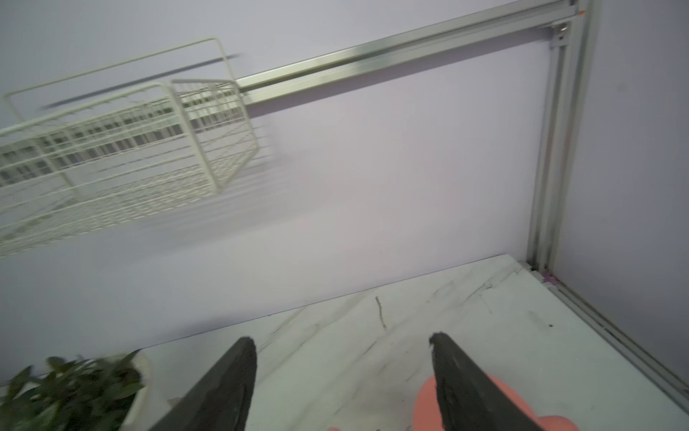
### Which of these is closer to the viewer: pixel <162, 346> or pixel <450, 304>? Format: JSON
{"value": "pixel <450, 304>"}

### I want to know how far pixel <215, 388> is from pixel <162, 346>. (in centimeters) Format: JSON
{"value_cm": 57.4}

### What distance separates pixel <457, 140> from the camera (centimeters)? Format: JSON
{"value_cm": 38.4}

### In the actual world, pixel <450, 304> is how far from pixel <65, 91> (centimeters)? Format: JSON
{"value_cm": 62.2}

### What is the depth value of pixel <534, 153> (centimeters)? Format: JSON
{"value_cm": 40.3}

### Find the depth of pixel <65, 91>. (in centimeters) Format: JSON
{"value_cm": 30.4}

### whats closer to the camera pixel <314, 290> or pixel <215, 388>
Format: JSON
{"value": "pixel <215, 388>"}

